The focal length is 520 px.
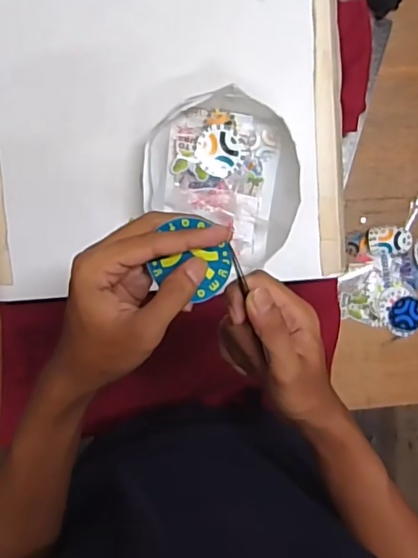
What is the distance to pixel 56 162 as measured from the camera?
0.585m

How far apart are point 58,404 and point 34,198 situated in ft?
0.989

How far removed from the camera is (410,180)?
765 mm

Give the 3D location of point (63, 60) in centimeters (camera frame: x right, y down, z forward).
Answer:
(-16.0, -23.8, 57.8)

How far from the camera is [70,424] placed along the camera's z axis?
371 mm

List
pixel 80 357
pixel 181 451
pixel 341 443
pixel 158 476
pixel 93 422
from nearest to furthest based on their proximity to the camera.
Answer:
1. pixel 80 357
2. pixel 341 443
3. pixel 158 476
4. pixel 181 451
5. pixel 93 422

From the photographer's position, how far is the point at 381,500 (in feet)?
1.333

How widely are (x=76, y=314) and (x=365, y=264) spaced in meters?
0.530

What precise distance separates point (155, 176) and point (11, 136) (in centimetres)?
17.9

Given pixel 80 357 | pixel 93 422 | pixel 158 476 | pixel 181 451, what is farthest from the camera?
pixel 93 422

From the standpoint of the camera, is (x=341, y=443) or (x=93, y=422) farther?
(x=93, y=422)

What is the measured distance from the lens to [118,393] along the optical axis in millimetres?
712

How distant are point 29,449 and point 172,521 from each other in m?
0.123

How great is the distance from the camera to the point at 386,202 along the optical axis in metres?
0.763

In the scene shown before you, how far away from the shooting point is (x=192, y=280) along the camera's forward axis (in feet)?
1.113

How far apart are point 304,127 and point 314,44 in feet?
0.288

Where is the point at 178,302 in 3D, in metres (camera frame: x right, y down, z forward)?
(-0.020, 0.015, 0.334)

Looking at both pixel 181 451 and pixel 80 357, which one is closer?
pixel 80 357

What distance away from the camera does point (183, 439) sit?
0.540 meters

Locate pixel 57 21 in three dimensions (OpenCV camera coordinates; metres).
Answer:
(-0.164, -0.277, 0.572)

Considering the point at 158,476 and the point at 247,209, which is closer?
the point at 158,476

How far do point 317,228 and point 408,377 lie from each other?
33.5 cm

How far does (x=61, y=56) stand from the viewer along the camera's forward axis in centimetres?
57.8
